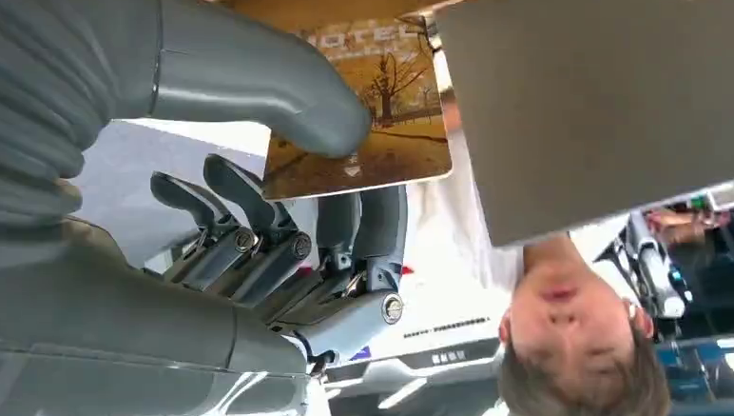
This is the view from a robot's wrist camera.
What's the distance to the surface at [522, 137] from the camera position?
A: 822mm
B: 167mm
C: 284mm
D: 483mm
-> C: 284mm
How far off is the surface at [710, 110] from whoever took this picture?
A: 228mm
B: 362mm
C: 144mm
-> A: 228mm
Where along the depth axis is the surface at [665, 19], counting from the camera?
A: 168mm
B: 255mm
-> B: 255mm
